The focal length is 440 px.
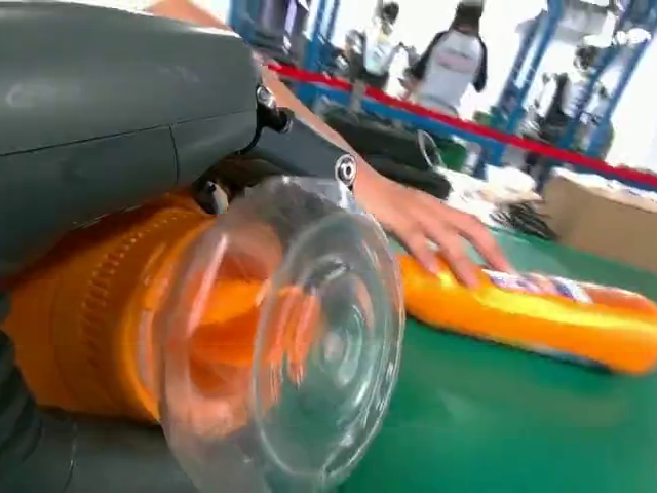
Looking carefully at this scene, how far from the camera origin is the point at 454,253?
377 mm

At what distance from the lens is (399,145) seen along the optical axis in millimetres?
878

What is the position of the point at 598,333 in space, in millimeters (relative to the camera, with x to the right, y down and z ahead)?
(229, 74, 377)

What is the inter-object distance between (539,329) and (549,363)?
0.183ft

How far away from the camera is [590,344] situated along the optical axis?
379 mm

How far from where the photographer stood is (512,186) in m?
1.02

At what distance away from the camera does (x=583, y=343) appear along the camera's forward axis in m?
0.38

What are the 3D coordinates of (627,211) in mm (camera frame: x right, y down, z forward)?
(511, -61, 760)

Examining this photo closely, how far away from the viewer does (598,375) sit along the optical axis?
0.41 meters

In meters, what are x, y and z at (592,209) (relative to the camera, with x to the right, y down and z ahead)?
(0.453, -0.065, 0.764)

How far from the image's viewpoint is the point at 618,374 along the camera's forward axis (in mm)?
427

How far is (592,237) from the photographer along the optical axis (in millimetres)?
773

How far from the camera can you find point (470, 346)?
405 mm
